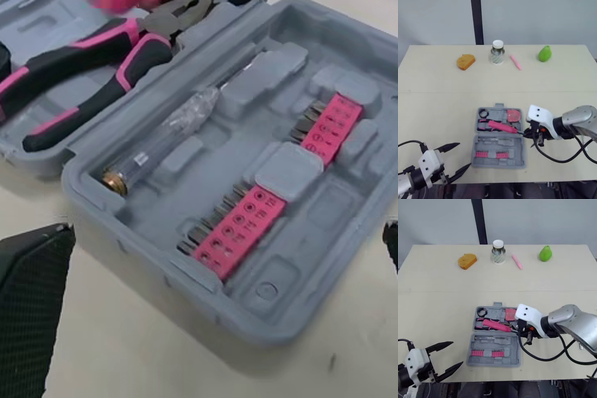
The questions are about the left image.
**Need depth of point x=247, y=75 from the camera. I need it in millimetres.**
Approximately 250 millimetres.

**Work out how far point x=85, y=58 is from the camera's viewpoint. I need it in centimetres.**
Approximately 25.4 centimetres.

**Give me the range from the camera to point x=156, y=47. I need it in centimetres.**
Approximately 25.7 centimetres.

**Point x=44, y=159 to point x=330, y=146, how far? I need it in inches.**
Approximately 5.1 inches.

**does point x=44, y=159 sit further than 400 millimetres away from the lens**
No.

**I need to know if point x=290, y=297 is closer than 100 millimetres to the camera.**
No.

